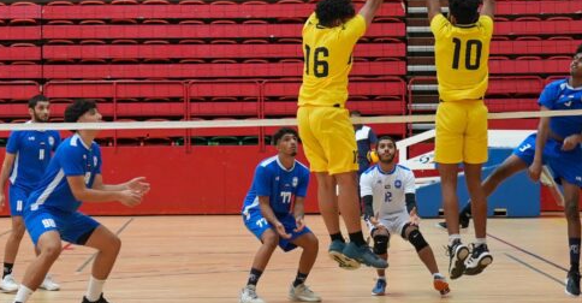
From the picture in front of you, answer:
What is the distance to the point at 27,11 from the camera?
19.6 meters

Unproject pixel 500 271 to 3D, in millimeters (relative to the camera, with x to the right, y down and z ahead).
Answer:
(2042, 1168, 11073)

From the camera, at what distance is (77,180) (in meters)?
7.80

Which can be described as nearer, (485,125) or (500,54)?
(485,125)

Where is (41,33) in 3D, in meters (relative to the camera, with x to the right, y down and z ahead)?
(-4.42, -2.10, 19.56)

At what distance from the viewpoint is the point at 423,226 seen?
1616 centimetres

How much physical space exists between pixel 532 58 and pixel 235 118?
5336mm

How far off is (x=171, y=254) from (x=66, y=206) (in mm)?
4965

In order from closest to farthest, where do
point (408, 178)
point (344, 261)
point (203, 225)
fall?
1. point (344, 261)
2. point (408, 178)
3. point (203, 225)

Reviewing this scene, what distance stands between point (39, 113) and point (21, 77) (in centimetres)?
1004

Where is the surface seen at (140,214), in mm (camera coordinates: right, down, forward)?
(-2619, 1096, 19276)

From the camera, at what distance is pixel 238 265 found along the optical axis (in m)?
11.9

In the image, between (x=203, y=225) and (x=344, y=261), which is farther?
(x=203, y=225)

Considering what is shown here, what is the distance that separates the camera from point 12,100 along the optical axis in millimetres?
19423

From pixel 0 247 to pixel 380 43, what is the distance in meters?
8.65

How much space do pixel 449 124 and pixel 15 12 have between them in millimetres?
13378

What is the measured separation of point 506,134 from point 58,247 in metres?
11.3

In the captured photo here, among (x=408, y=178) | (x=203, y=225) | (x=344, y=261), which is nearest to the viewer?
(x=344, y=261)

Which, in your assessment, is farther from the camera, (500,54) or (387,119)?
(500,54)

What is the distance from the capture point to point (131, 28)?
1975 cm

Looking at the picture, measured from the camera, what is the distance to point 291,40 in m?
20.0

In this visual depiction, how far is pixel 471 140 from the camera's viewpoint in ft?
25.9

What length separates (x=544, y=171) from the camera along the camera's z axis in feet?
31.2
